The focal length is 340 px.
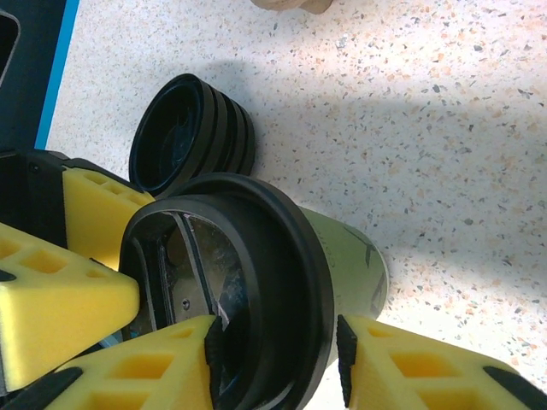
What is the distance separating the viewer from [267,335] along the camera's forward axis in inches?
3.36

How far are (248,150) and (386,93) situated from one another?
94mm

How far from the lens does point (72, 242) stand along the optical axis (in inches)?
6.45

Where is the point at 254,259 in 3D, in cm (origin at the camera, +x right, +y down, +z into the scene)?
(-0.5, 1.3, 8.8)

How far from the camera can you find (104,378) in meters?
0.061

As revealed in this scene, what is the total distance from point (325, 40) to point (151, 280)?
0.641 ft

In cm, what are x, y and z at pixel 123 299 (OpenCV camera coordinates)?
(-4.9, 3.0, 10.9)

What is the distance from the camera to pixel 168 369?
63mm

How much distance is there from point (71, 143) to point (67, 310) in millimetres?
426

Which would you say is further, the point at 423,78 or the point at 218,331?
the point at 423,78

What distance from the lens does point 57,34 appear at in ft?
1.768

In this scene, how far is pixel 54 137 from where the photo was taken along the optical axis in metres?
0.481

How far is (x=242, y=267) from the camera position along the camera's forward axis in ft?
0.290

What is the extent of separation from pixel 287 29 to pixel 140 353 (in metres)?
0.244

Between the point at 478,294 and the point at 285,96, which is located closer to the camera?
the point at 478,294

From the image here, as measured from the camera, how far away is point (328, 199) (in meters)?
0.213

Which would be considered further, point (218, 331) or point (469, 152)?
point (469, 152)
